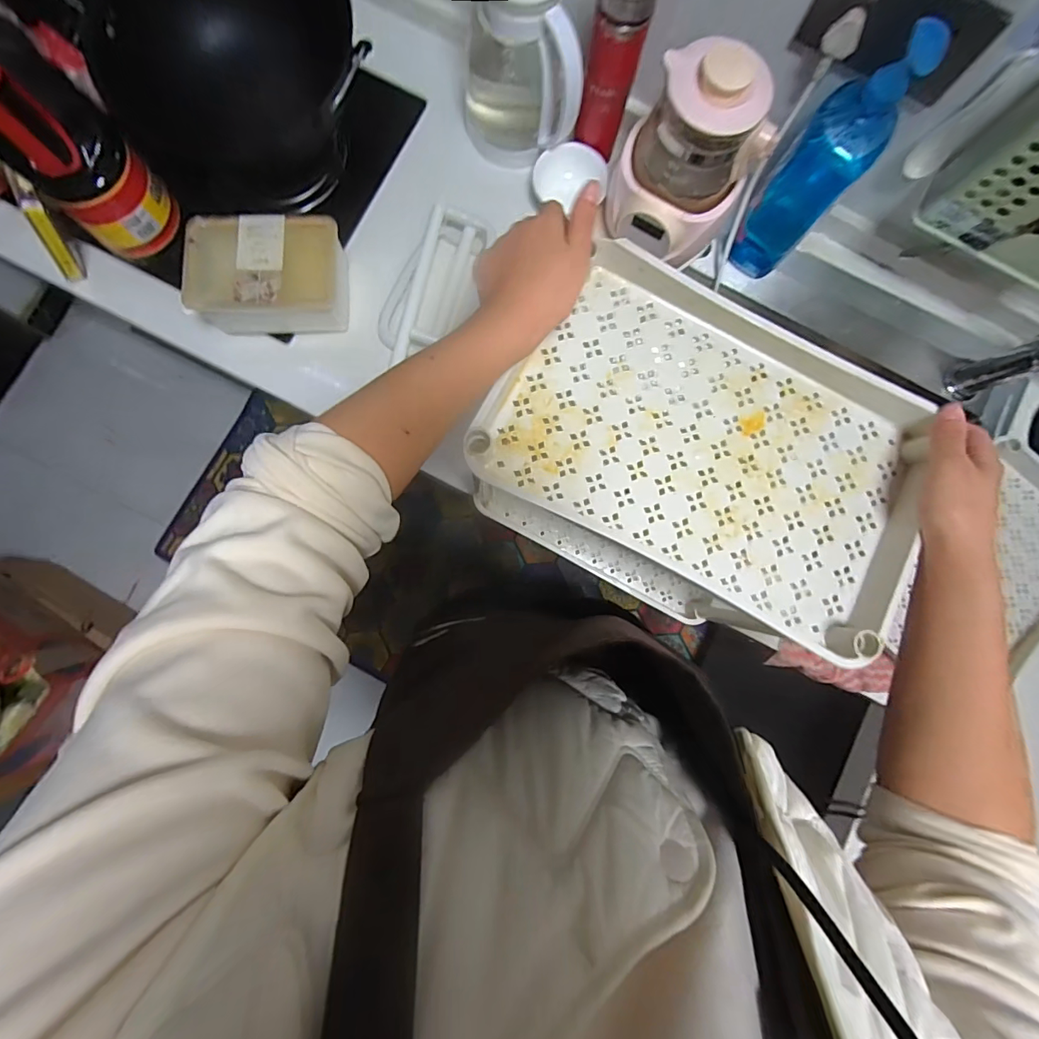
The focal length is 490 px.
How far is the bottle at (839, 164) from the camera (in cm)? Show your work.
Edges: (938, 18), (741, 271)
Physical size ≈ 37.9 cm
Size in pixels = √((938 - 741)² + (271 - 18)²) = 321 px
Distance = focal length × physical size / size in pixels = 490 × 37.9 / 321 = 57.9 cm
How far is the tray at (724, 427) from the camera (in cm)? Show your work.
Edges: (503, 375), (906, 584)
Physical size ≈ 37.2 cm
Size in pixels = √((906 - 503)² + (584 - 375)²) = 454 px
Distance = focal length × physical size / size in pixels = 490 × 37.2 / 454 = 40.1 cm
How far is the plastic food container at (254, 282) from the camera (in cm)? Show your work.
Edges: (181, 275), (347, 275)
Physical size ≈ 21.7 cm
Size in pixels = 347 - 181 = 166 px
Distance = focal length × physical size / size in pixels = 490 × 21.7 / 166 = 64.1 cm
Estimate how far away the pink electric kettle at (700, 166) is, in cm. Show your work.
Edges: (744, 42), (650, 252)
Physical size ≈ 28.2 cm
Size in pixels = √((744 - 650)² + (252 - 42)²) = 230 px
Distance = focal length × physical size / size in pixels = 490 × 28.2 / 230 = 60.1 cm
